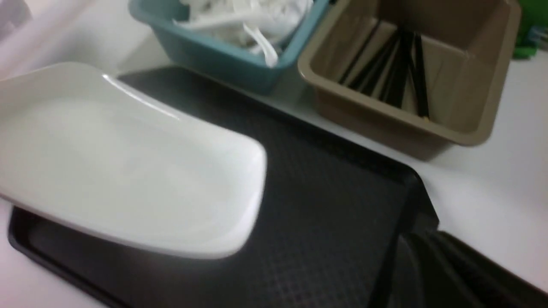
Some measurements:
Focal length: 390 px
- point (239, 31) distance from lens: 20.6 in.
- measured distance point (515, 140) to point (302, 130): 11.9 in.
- point (50, 232) camera distance: 16.7 in.
- point (101, 41) distance from viewpoint: 19.9 in.
- camera-to-point (309, 206) distance: 18.2 in.
- point (323, 276) depth: 16.4 in.
- range to point (302, 130): 20.5 in.
